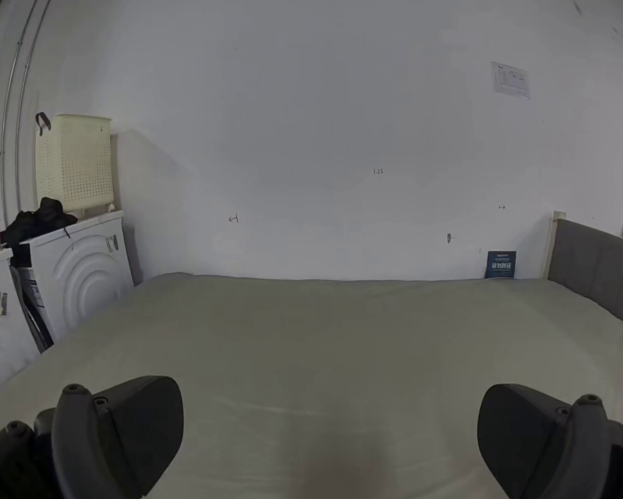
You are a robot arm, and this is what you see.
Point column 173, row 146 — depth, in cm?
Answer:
Point column 173, row 146 sits about 111.6 cm away.
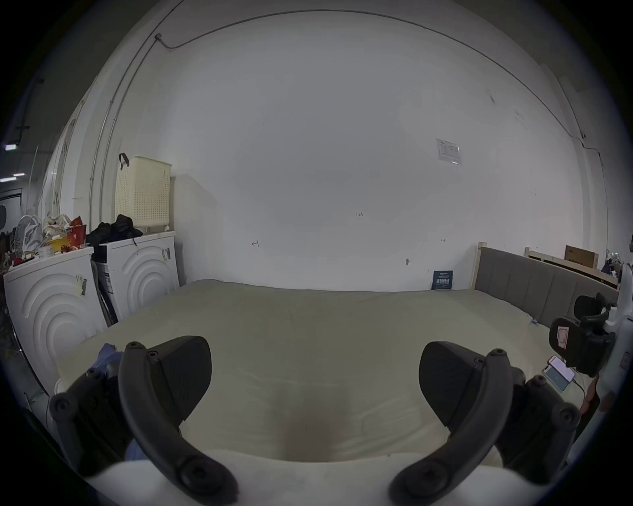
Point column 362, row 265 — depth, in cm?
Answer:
Point column 362, row 265 sits about 113.1 cm away.
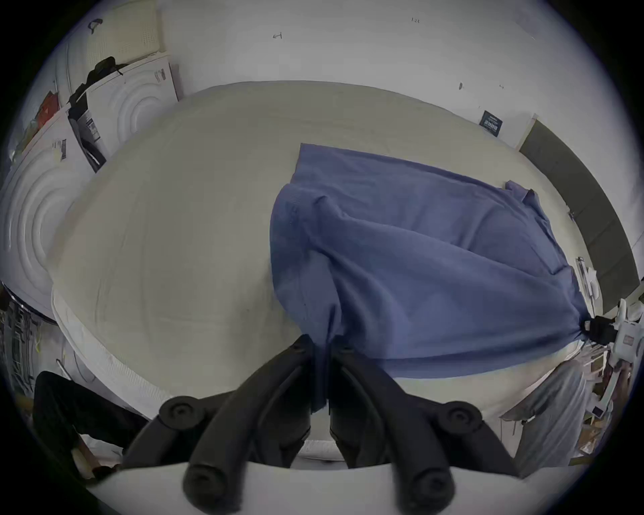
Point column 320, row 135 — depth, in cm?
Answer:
Point column 320, row 135 sits about 27.8 cm away.
